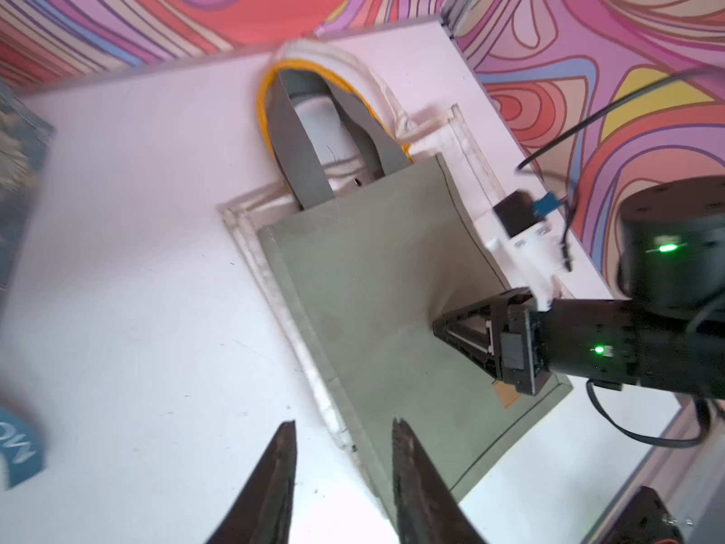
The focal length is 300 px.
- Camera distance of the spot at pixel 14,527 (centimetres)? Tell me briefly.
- 22.4 cm, roughly.
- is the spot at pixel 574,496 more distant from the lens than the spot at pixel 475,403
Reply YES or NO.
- YES
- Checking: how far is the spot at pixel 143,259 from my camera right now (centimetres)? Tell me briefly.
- About 30.4 cm from the camera.
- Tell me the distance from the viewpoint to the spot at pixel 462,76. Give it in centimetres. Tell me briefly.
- Depth: 54.5 cm.
